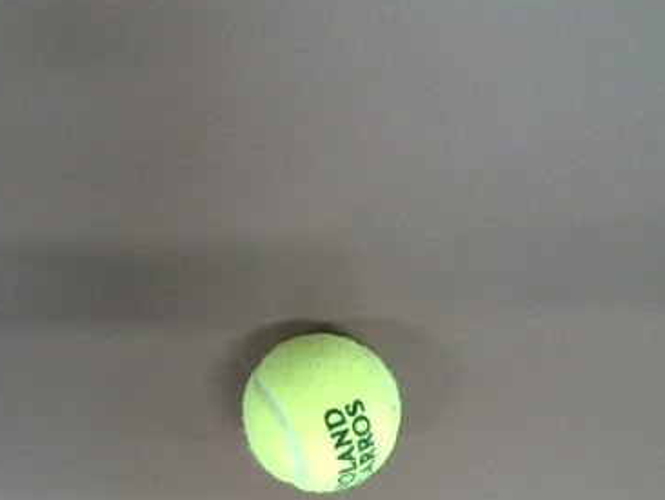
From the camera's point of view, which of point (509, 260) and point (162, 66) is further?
point (509, 260)

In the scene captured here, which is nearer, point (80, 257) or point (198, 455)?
point (80, 257)

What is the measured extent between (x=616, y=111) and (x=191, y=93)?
164mm

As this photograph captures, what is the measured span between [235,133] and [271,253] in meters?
0.05

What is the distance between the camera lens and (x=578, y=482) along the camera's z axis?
0.37 m

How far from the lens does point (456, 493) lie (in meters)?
0.37

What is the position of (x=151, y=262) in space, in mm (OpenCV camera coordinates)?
(-80, 5, 304)

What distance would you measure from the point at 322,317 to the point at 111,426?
122 mm

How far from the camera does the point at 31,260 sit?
30.0 centimetres

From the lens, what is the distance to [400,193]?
11.75 inches

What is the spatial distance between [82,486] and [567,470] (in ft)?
0.82

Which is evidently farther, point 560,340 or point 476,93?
point 560,340

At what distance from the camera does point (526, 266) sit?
1.034ft

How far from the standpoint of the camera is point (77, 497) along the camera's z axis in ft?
1.16

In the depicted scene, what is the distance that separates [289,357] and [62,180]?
0.395ft

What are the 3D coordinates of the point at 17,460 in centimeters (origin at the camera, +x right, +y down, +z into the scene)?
(-16.4, 11.0, 34.3)

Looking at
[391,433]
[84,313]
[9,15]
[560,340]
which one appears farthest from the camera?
[560,340]

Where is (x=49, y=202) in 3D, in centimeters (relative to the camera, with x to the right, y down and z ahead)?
(-12.0, -2.1, 28.9)

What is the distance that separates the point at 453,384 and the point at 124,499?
0.597ft

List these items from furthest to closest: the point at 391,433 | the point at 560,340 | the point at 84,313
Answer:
1. the point at 560,340
2. the point at 84,313
3. the point at 391,433

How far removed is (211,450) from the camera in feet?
1.14

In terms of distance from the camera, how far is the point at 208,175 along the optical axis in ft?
0.95

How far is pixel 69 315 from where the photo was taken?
0.31 meters
